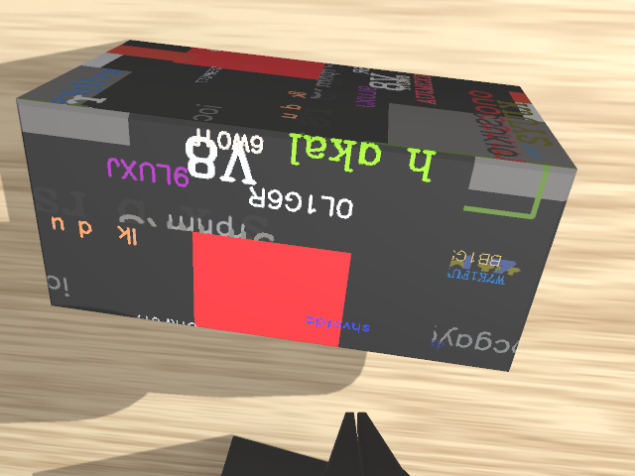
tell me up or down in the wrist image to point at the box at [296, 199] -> Up.
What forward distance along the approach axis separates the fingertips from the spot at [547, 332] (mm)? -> About 37 millimetres.
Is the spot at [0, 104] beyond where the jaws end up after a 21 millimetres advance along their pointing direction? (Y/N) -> Y.
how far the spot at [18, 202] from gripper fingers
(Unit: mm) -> About 114 millimetres.
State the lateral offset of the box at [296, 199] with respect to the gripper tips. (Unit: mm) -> 13 millimetres to the left.
